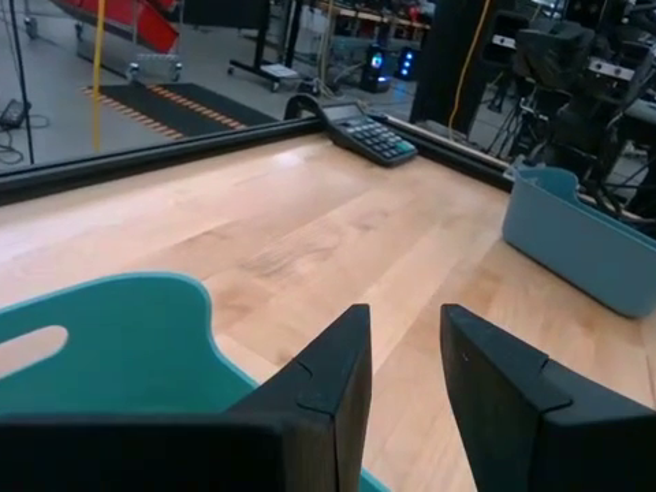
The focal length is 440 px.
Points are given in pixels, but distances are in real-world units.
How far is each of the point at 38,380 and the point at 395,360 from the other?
200 mm

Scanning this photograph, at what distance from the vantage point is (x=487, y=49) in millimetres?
530

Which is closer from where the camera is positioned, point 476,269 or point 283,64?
point 476,269

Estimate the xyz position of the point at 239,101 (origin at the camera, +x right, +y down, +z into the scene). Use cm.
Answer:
(-75.5, -125.1, 392.6)

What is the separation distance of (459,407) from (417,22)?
4.787 meters

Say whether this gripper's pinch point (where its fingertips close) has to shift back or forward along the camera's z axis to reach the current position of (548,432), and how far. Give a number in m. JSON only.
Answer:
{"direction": "back", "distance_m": 0.053}

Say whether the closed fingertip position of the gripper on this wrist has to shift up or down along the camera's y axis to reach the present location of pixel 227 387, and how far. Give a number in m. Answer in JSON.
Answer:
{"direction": "down", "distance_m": 0.043}

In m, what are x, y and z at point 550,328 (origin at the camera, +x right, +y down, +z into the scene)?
(0.195, 0.073, 0.372)

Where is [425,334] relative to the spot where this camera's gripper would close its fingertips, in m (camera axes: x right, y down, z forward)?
(0.055, 0.047, 0.223)

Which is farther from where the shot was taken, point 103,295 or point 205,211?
point 205,211

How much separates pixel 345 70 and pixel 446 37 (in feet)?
3.940

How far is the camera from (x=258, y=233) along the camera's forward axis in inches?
15.91

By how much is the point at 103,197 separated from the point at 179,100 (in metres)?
3.491

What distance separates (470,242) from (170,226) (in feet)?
1.014

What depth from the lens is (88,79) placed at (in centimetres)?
351.1

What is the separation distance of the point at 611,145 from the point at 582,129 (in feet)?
0.150

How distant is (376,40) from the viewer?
14.191ft

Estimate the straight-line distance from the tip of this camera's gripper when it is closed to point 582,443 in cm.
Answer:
6.1

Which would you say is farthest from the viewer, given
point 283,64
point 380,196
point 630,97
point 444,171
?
point 283,64

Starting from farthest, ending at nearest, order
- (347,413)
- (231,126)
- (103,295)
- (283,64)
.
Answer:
(283,64) → (231,126) → (103,295) → (347,413)

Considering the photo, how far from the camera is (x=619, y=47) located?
0.418 metres

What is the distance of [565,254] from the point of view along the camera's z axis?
445 mm

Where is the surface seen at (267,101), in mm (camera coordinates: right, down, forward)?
(-548, -1323, 4134)

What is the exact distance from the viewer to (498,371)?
6.9 cm

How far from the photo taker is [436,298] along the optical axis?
0.375 m

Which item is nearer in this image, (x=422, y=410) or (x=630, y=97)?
(x=422, y=410)

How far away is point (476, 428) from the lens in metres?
0.079
